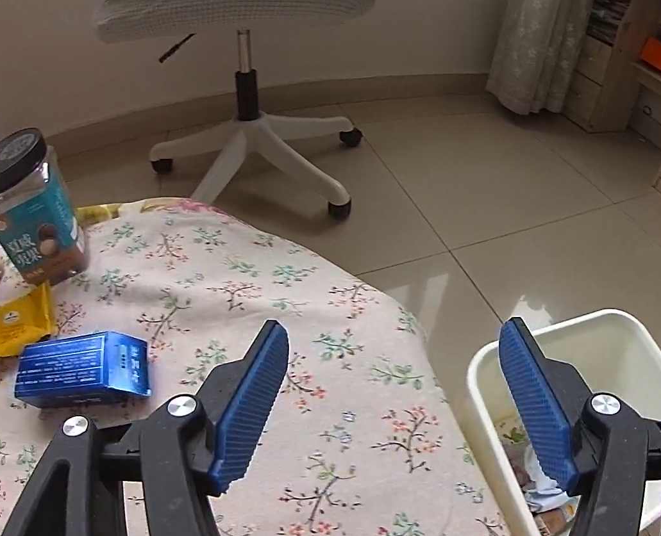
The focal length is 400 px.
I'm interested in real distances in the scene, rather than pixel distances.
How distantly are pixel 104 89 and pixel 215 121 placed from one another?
40.4cm

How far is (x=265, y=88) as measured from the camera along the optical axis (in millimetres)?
1195

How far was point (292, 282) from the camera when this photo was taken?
42.5 centimetres

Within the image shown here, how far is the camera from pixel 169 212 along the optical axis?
0.47 metres

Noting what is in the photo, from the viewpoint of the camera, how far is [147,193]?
0.94 meters

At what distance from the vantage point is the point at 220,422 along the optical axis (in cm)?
7.8

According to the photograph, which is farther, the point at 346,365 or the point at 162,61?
the point at 162,61

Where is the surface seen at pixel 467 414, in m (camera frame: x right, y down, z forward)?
(0.114, 0.130, 0.312)

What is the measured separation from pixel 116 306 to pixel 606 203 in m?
1.16

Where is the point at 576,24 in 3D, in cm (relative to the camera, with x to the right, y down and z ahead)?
(81.1, -82.8, 96.0)

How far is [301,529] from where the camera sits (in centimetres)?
23.6

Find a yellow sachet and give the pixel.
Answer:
[15,324]

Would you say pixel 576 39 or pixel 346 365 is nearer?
pixel 346 365

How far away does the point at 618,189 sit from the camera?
960mm

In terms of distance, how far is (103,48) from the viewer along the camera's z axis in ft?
3.01

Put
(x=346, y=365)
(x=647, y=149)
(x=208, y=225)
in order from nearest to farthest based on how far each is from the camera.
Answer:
1. (x=346, y=365)
2. (x=208, y=225)
3. (x=647, y=149)

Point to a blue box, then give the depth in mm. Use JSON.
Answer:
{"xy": [82, 369], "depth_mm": 278}

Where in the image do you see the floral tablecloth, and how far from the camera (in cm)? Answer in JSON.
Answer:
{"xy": [338, 478], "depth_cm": 26.4}

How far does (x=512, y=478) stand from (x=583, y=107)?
1460 mm

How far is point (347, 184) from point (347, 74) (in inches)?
21.17
